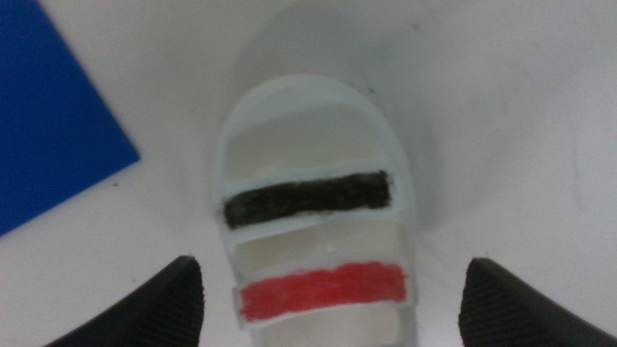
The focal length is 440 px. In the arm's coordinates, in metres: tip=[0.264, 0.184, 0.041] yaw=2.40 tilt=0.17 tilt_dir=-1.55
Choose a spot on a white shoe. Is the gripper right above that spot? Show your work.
White shoe: at (314, 222)
Going straight down, the gripper lands at: (333, 288)
Gap right in the image ≈ -0.004 m
Gap up in the image ≈ 0.021 m
Image right, in the arm's axes = (cos(yaw), sin(yaw)) = (cos(2.40), sin(2.40)) = (-0.737, 0.675)
Image up, in the arm's axes = (-sin(yaw), cos(yaw)) = (-0.675, -0.737)
Move = gap right × image right + gap up × image up = -0.004 × (-0.737, 0.675) + 0.021 × (-0.675, -0.737) = (-0.011, -0.018) m
Goal = tip + move = (0.264, 0.184) + (-0.011, -0.018) = (0.253, 0.166) m
Distance to move = √((-0.011)² + (-0.018)²) = 0.021 m
Lined up (within 0.02 m)? 0.021 ≥ 0.02, so no
